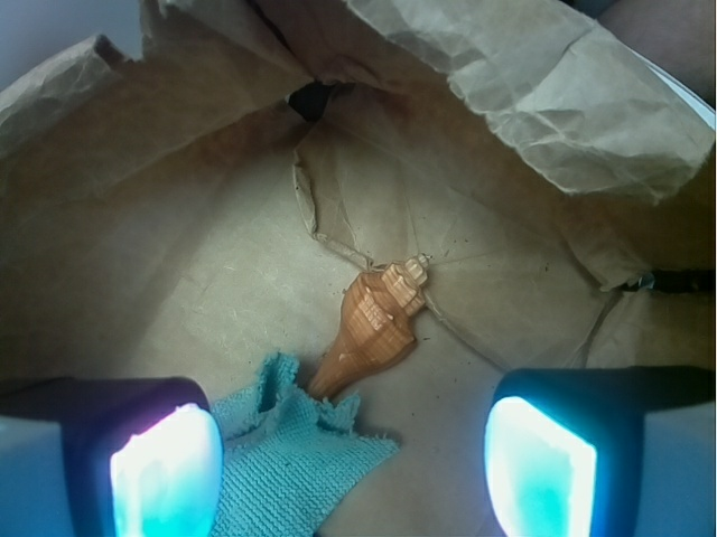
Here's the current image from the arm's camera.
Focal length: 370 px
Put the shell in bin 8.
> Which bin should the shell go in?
bin 8
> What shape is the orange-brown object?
a spiral tapering to a narrow end
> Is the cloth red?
No, the cloth is teal.
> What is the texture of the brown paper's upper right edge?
crumpled
> What's the depth to the teal terry cloth at pixel (286, 460)?
139 mm
